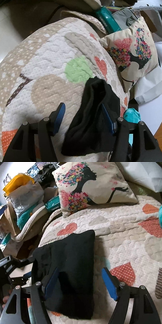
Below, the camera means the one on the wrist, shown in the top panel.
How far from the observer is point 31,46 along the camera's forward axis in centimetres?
12.1

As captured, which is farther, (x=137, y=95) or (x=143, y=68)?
(x=137, y=95)

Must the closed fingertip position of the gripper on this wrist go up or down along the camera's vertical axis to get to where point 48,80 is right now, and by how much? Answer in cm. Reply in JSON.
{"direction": "up", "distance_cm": 4.1}

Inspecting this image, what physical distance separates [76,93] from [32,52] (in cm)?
12.4

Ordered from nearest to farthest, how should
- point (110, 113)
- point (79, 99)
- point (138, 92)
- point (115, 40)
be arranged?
1. point (110, 113)
2. point (79, 99)
3. point (115, 40)
4. point (138, 92)

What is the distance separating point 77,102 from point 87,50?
0.485 feet

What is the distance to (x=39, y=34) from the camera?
14.0 centimetres

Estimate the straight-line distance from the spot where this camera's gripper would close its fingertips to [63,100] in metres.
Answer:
0.04

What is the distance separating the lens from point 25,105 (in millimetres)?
89

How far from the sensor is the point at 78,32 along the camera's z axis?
0.20m

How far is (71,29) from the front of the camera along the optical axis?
7.50 inches

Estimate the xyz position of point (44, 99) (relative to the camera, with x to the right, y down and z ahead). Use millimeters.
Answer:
(-60, 29, 112)

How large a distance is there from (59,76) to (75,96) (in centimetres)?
5.3

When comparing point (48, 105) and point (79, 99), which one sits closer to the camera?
point (48, 105)

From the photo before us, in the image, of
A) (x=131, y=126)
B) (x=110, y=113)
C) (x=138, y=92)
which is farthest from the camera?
(x=138, y=92)

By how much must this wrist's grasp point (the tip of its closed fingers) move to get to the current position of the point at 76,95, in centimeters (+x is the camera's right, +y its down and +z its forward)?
(-1.3, -1.0, 3.1)

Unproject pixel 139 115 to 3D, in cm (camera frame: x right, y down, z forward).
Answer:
(43.7, 25.2, 40.4)

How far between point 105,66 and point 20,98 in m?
0.29

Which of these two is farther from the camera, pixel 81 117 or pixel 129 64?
pixel 129 64

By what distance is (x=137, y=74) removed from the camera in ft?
1.12

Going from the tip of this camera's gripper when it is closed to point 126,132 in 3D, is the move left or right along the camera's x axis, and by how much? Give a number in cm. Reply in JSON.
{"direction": "right", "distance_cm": 3.8}

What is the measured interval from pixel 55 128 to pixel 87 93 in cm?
11.1

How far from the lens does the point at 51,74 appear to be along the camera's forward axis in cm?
13.0

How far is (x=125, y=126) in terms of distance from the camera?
59 mm

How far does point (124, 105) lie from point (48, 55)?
0.46 m

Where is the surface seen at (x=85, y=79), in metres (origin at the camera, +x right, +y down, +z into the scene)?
(0.012, -0.004, 0.191)

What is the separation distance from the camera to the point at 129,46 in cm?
27.2
